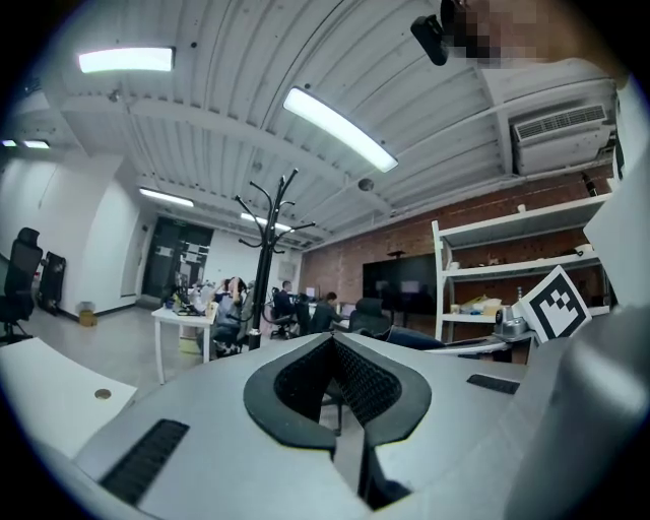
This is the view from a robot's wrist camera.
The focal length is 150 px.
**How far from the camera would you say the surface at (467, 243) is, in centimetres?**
The depth is 156.4 centimetres.

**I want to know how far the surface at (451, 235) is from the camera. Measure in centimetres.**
Somewhere near 139.2 centimetres.

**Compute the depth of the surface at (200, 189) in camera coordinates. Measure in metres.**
The depth is 2.535 metres.

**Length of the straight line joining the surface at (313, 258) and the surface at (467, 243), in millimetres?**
Best guess: 3955 millimetres.

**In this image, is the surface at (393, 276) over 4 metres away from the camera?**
nope

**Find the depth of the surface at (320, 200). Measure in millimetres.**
Maybe 2908 millimetres.

